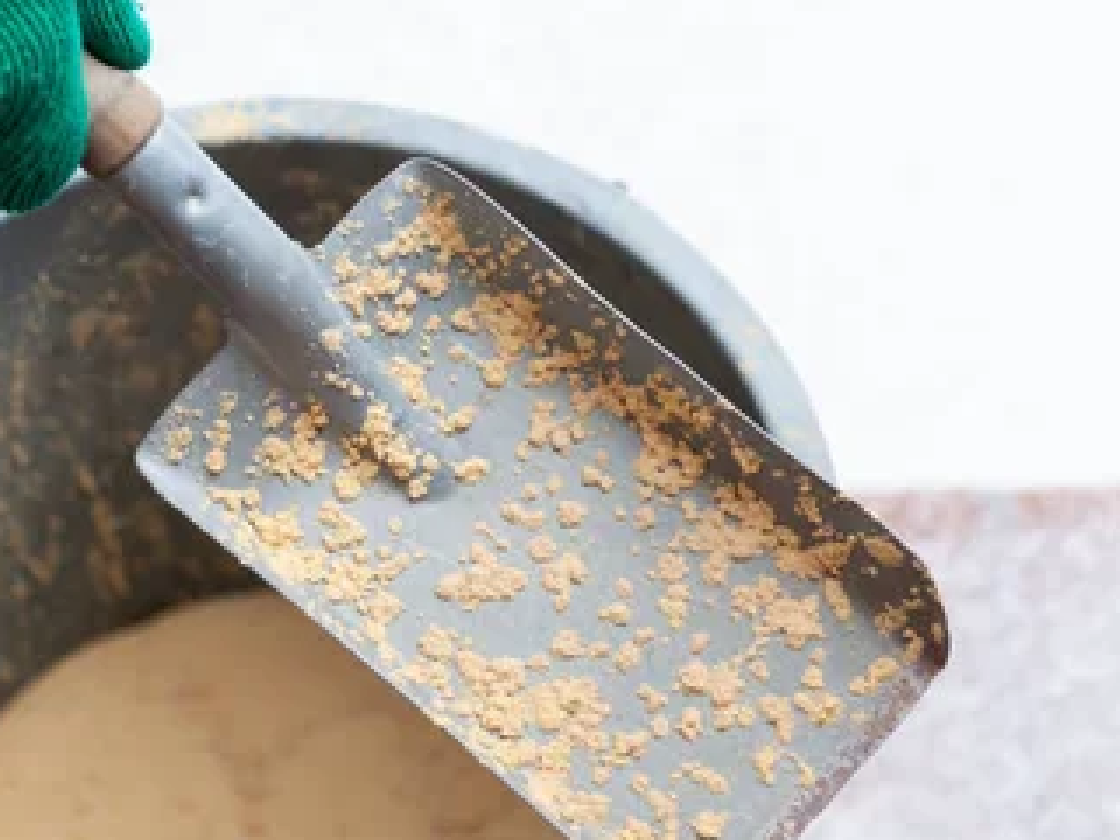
Quick one: depth of the metal trowel @ (526,516)? Round it.

37 in.

Tell me the distance from the viewpoint to the metal shank of trowel @ (239,257). Round it.

35 in.

how far between the metal trowel @ (526,516) and the spot at (271,71)
Round it.

17 in.

Am I right that the spot at (225,736) is closer to the camera than the spot at (327,64), or not? Yes or no?

Yes.

How far back from the lens is the spot at (876,215)? Round it.

50 in.

Would you say the spot at (271,71) sits under 120 in away from the camera? Yes or no?

Yes.

